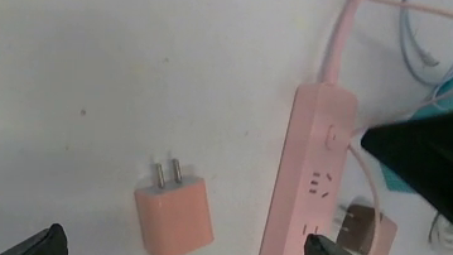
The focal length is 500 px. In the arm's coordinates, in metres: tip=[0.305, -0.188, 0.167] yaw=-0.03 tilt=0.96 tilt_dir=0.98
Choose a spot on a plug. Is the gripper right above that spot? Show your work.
Plug: pixel (173, 208)
Spot straight below the gripper: (26, 188)
Error right in the picture ≈ 0.078 m
Error up in the picture ≈ -0.015 m
Picture right, in the arm's axes = (cos(yaw), sin(yaw)) = (cos(-0.03), sin(-0.03)) = (1.000, -0.030)
Picture up, in the arm's axes = (-sin(yaw), cos(yaw)) = (0.030, 1.000)
Move = error right × picture right + error up × picture up = 0.078 × (1.000, -0.030) + (-0.015) × (0.030, 1.000) = (0.078, -0.017) m
New position = tip + move = (0.305, -0.188) + (0.078, -0.017) = (0.383, -0.205) m
Distance to move = √(0.078² + (-0.017)²) = 0.080 m
Lined up (within 0.02 m)? 0.080 ≥ 0.02, so no
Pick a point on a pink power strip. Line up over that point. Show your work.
Pink power strip: pixel (324, 110)
Spot straight below the gripper: (26, 188)
Error right in the picture ≈ 0.207 m
Error up in the picture ≈ 0.048 m
Picture right, in the arm's axes = (cos(yaw), sin(yaw)) = (cos(-0.03), sin(-0.03)) = (1.000, -0.030)
Picture up, in the arm's axes = (-sin(yaw), cos(yaw)) = (0.030, 1.000)
Move = error right × picture right + error up × picture up = 0.207 × (1.000, -0.030) + 0.048 × (0.030, 1.000) = (0.208, 0.042) m
New position = tip + move = (0.305, -0.188) + (0.208, 0.042) = (0.513, -0.146) m
Distance to move = √(0.208² + 0.042²) = 0.212 m
Lined up before the move (within 0.02 m)? 0.212 ≥ 0.02, so no
